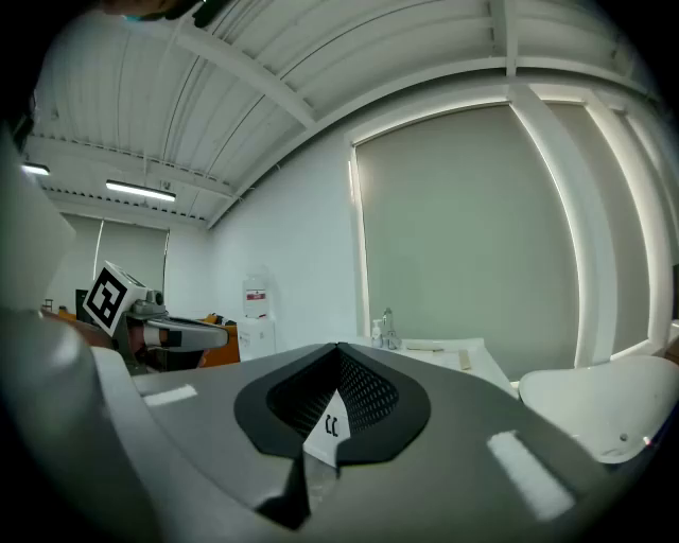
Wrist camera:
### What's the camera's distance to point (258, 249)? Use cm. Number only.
187.5

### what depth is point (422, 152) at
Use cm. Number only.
101.9

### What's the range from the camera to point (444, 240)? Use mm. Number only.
934

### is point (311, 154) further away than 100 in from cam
No

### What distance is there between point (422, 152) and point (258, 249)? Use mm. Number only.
2003

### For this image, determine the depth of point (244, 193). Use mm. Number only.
2377

